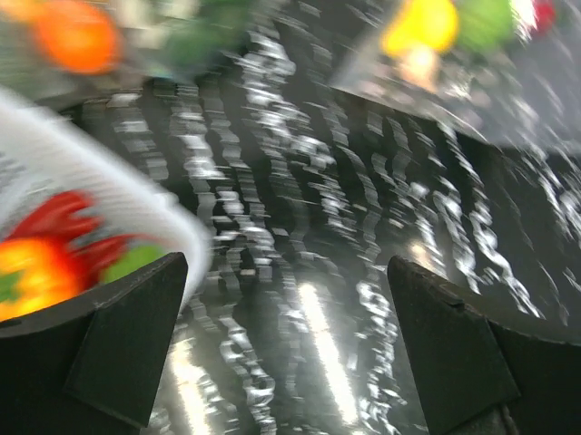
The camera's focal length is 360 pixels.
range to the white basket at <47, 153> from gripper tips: 313 mm
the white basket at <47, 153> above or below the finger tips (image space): above
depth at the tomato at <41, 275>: 284 mm
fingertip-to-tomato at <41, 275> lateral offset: left 202 mm
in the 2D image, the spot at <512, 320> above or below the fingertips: below
